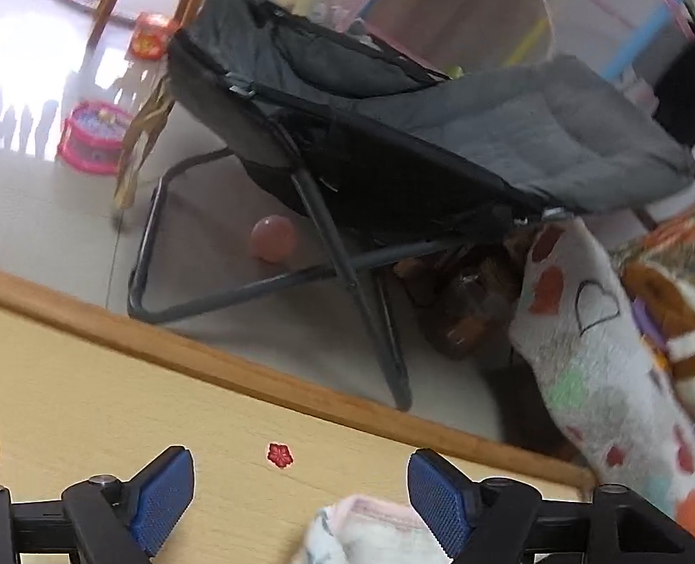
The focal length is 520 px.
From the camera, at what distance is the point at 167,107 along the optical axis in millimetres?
765

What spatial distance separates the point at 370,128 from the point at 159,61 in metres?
1.260

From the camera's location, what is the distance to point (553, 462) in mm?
372

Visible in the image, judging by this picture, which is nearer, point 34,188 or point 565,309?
point 34,188

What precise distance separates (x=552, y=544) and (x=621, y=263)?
4.367 ft

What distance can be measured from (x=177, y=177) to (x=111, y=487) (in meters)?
1.153

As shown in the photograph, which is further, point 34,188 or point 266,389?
point 34,188

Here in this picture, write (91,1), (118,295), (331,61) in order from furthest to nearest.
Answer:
(91,1) → (331,61) → (118,295)

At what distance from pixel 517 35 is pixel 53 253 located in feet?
3.789

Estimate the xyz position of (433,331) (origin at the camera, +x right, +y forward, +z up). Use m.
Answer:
(0.212, 1.263, -0.119)

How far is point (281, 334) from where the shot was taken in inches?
39.44

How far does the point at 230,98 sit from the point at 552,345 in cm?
81.2

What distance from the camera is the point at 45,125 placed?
1053mm

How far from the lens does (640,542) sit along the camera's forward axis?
2.99 inches

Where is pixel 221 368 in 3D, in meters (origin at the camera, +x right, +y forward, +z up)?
(-0.065, 0.259, -0.044)

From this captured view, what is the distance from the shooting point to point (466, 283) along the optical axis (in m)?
1.219

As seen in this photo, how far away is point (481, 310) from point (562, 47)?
0.671 m

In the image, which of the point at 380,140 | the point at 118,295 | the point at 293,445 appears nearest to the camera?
the point at 293,445

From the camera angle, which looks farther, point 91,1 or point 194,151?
point 91,1

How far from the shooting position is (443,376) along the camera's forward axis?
47.44 inches

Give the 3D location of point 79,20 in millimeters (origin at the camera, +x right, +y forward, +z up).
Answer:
(-937, 1522, 983)

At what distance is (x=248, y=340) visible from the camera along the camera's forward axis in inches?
37.25

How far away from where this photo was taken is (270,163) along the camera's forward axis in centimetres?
61.5
